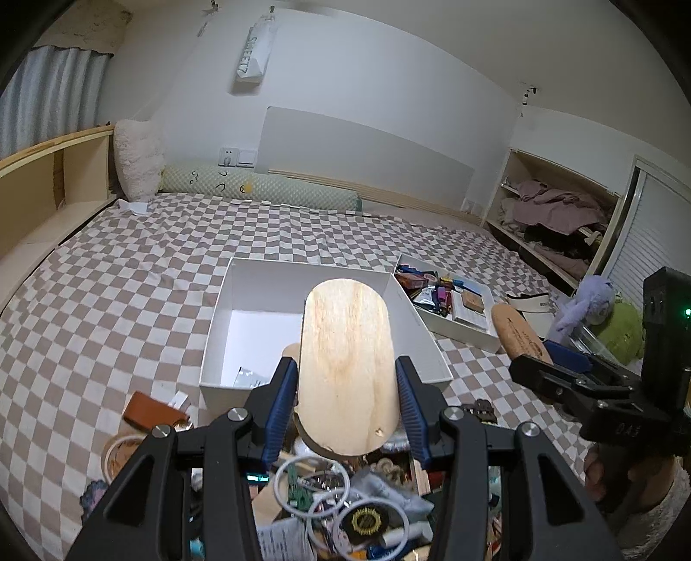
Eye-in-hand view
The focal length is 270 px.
how far away is the spot at <443, 385> from the camera in this shot
Tell me briefly. -> 31.4 cm, roughly.
In this picture, how far from the camera is the spot at <266, 220>? Tell me briefly. -> Somewhere near 86.3 cm.
Tell me how far into the scene the spot at <183, 177> sits, measured from the camera. Tell me briefly. -> Roughly 86.0 cm.
